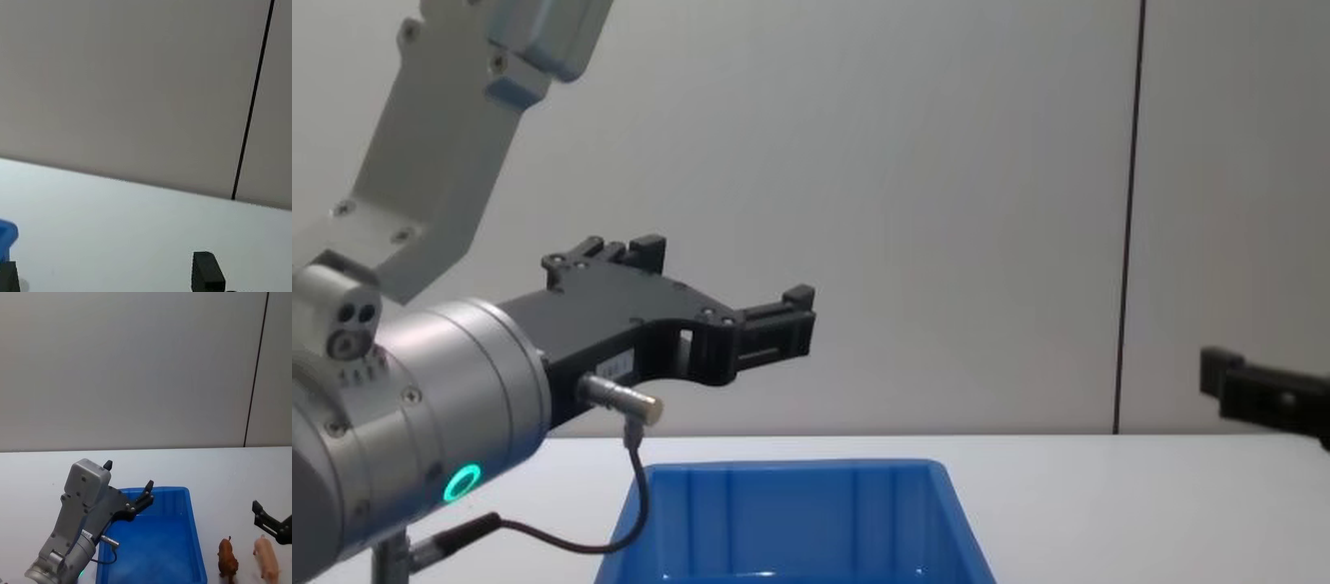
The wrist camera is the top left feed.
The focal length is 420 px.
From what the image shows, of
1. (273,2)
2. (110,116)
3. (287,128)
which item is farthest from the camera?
(110,116)

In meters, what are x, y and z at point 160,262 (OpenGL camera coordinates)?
(0.015, -0.127, -0.451)

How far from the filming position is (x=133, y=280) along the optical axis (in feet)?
1.380

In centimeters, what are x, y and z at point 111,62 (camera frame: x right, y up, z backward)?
(-4.7, 11.0, -55.3)

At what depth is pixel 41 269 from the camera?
0.420 metres

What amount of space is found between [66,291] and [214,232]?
201 millimetres

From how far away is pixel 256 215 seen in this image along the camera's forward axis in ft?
1.818

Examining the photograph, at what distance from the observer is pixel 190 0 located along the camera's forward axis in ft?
1.655

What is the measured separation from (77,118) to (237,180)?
238mm

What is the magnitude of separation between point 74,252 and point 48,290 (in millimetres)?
64

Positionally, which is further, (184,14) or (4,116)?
(4,116)

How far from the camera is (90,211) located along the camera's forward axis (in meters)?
0.529

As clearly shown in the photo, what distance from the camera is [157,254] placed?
0.464 m

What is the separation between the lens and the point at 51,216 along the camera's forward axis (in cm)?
51.1

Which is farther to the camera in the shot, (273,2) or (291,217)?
(291,217)

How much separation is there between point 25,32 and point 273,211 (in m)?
0.411

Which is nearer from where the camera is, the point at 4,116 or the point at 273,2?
the point at 273,2

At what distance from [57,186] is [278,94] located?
1.018 ft

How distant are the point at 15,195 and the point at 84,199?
9.4 cm

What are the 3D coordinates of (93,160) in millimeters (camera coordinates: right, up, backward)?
(-79, -22, -619)

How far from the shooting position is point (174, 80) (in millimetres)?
546

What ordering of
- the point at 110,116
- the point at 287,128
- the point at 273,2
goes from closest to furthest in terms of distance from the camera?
the point at 273,2, the point at 287,128, the point at 110,116

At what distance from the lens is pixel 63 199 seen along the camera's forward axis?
547mm
